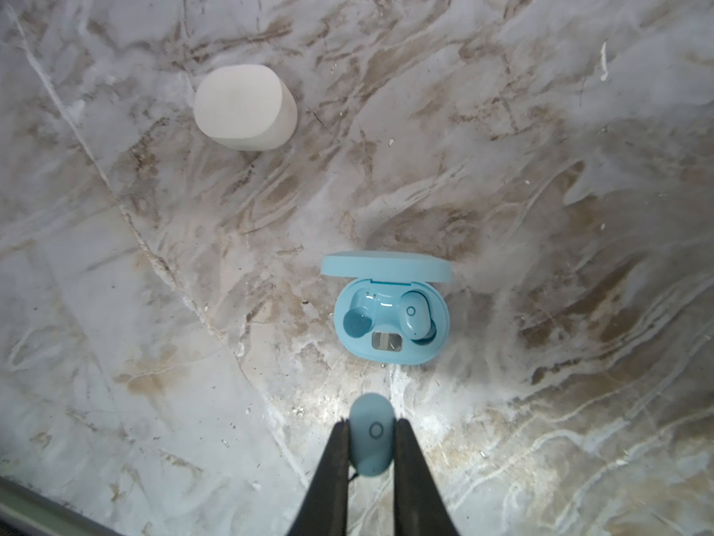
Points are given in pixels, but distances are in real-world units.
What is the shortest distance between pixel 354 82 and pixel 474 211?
0.333ft

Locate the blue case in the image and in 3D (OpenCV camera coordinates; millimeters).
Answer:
[388, 360], at (16, 43, 151)

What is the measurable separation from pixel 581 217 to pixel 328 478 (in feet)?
0.508

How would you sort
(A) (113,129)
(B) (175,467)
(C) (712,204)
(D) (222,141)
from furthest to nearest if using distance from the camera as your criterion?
(A) (113,129), (B) (175,467), (D) (222,141), (C) (712,204)

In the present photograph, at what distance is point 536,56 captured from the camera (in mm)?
152

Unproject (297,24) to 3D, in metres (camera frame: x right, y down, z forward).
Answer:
(-0.037, -0.145, 0.193)

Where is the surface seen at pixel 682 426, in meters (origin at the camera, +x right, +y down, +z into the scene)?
(0.147, 0.067, 0.128)

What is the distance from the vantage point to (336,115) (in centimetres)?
18.3

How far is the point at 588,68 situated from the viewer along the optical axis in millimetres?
144

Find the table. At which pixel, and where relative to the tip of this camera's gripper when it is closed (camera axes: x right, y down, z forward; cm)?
(599,209), offset (11.4, -7.7, 4.5)

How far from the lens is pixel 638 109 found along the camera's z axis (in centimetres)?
13.7

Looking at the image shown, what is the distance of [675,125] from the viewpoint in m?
0.133

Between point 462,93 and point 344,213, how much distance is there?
0.090 meters

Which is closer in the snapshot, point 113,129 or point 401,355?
point 401,355

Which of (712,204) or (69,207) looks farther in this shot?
(69,207)

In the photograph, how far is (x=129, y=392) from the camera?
0.221 meters

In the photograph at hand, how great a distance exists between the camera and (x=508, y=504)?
14.7 centimetres

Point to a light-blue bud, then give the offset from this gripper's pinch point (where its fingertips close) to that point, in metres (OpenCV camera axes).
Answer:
(370, 445), offset (-0.002, -0.003, -0.010)

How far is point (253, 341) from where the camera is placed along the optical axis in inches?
7.61

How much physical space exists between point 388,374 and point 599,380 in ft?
0.339
